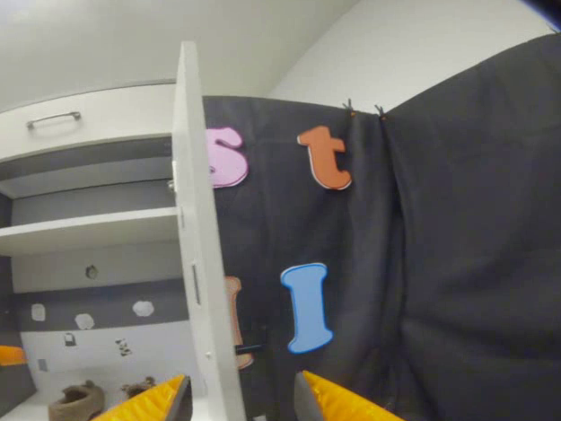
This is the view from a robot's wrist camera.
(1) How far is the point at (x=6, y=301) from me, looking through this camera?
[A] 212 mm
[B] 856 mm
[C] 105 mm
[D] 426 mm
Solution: D
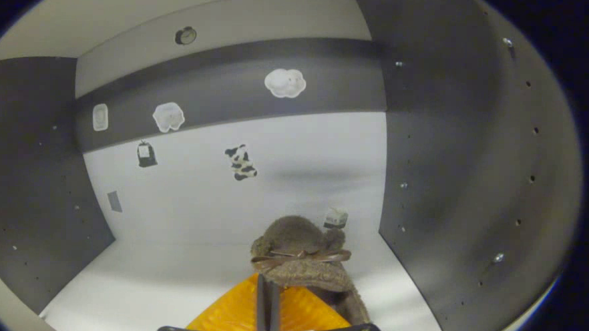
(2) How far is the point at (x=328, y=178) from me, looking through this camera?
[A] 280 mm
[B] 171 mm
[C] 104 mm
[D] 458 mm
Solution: A
